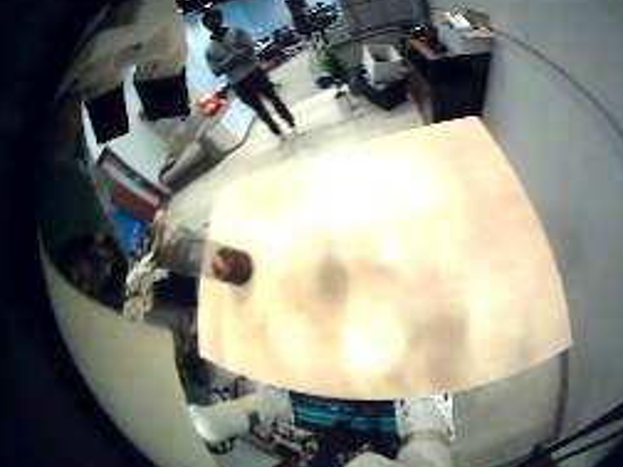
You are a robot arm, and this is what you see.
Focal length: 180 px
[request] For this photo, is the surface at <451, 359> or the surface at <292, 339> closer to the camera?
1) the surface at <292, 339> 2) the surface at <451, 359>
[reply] 2
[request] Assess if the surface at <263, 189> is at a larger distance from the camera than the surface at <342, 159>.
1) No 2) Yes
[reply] 2
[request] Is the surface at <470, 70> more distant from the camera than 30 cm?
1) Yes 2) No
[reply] 1
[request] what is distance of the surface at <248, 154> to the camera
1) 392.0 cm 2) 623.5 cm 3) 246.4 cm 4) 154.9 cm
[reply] 3
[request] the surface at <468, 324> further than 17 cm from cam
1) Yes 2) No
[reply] 1
